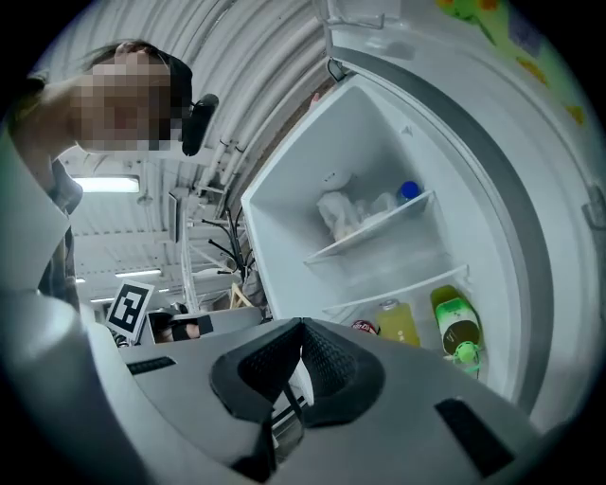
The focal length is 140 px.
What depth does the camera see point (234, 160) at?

That's 1.231 m.

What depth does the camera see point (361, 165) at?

That's 0.408 m.

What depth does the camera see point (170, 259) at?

That's 1.928 m.

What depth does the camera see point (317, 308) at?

That's 0.434 m.

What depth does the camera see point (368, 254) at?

That's 0.600 m.

